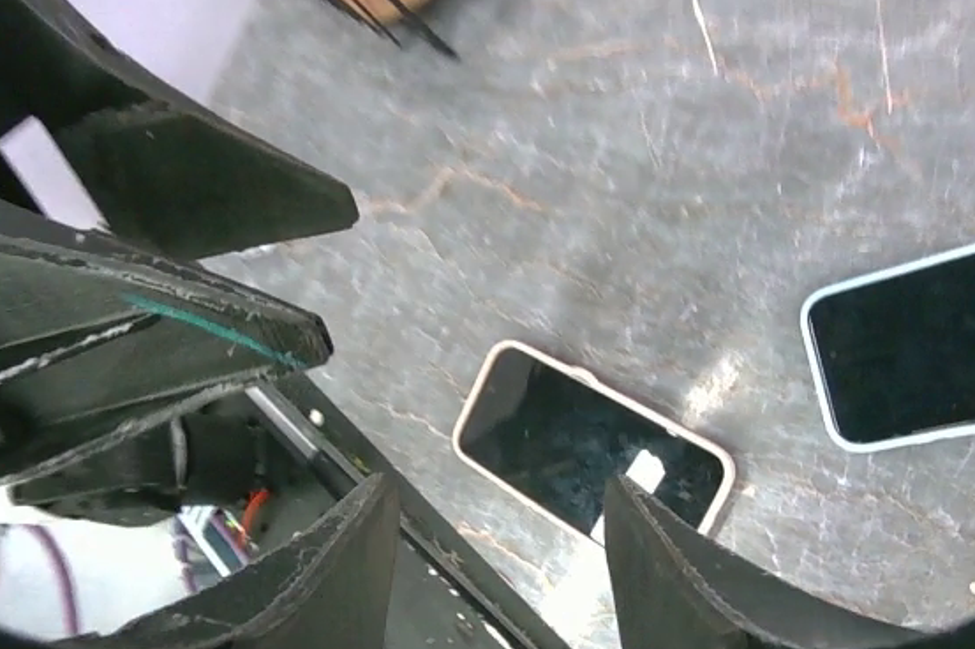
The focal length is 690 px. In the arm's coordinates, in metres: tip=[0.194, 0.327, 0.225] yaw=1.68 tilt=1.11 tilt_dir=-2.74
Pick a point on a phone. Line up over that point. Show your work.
Phone: at (954, 344)
Where the gripper would land: (723, 498)
Offset right in the picture ≈ 0.098 m
Offset up in the picture ≈ 0.062 m
Picture right, in the arm's axes = (cos(yaw), sin(yaw)) = (cos(1.68), sin(1.68)) = (-0.109, 0.994)
Picture up, in the arm's axes = (-sin(yaw), cos(yaw)) = (-0.994, -0.109)
Move = offset right · picture right + offset up · picture up = 0.098 · (-0.109, 0.994) + 0.062 · (-0.994, -0.109) = (-0.072, 0.091) m
New position = tip + move = (0.194, 0.327) + (-0.072, 0.091) = (0.122, 0.418) m
Length of the move = √((-0.072)² + 0.091²) = 0.116 m
Lined up before moving (within 0.02 m)? 0.116 ≥ 0.02, so no
